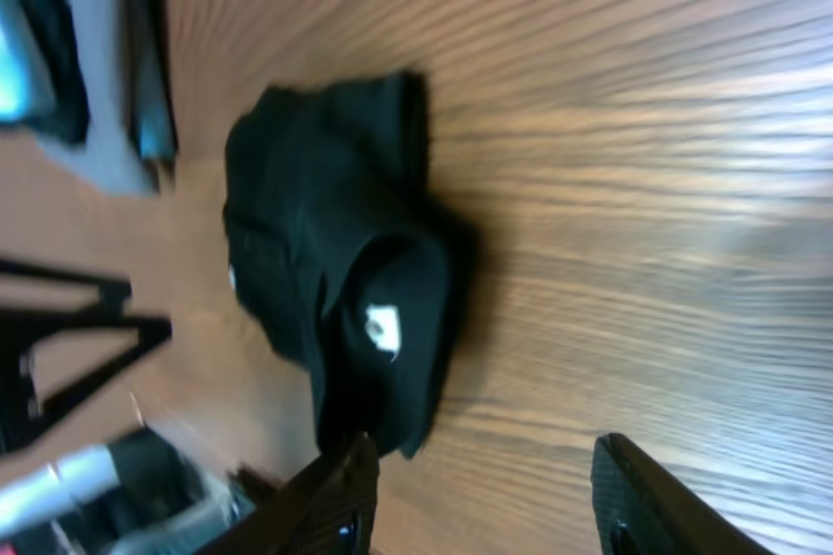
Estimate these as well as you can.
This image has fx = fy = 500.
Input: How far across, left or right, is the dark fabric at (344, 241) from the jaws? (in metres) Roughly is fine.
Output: Left 0.07 m.
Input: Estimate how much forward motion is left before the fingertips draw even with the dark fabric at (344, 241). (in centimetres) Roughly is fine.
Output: Roughly 17 cm.
